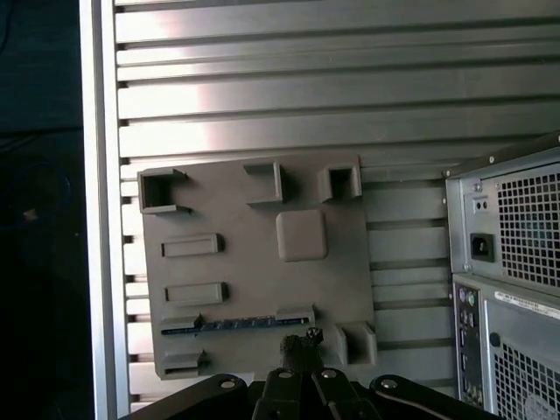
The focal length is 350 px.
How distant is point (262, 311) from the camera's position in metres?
0.34

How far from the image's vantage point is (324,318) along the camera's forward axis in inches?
13.21

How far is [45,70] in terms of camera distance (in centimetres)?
121.6

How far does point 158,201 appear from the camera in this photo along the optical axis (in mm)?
331

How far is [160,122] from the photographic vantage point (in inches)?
13.77

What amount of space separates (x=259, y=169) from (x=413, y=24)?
21.7cm

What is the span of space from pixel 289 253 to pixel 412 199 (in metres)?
0.20

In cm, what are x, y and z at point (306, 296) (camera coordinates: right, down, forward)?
(2.7, 7.9, 33.6)

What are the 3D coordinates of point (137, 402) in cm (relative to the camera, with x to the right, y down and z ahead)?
(-14.1, 18.9, 34.4)

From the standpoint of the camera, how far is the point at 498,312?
0.26 metres

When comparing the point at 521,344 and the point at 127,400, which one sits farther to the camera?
the point at 127,400

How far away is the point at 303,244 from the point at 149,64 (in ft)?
0.90

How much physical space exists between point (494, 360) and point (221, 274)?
24.2 cm

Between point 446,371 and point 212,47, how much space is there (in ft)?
1.31

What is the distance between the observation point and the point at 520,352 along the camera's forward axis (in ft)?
0.79

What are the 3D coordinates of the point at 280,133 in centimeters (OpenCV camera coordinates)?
(0.2, -8.1, 34.7)

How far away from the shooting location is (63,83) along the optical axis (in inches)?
47.57

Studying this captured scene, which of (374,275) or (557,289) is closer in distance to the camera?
(557,289)

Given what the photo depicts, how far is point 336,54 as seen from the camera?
0.35 meters

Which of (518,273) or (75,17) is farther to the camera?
(75,17)

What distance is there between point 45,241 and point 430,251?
1268 millimetres

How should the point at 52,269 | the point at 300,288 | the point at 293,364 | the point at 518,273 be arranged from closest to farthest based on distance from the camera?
the point at 293,364 → the point at 518,273 → the point at 300,288 → the point at 52,269

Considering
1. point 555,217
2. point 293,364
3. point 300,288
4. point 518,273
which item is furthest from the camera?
point 300,288
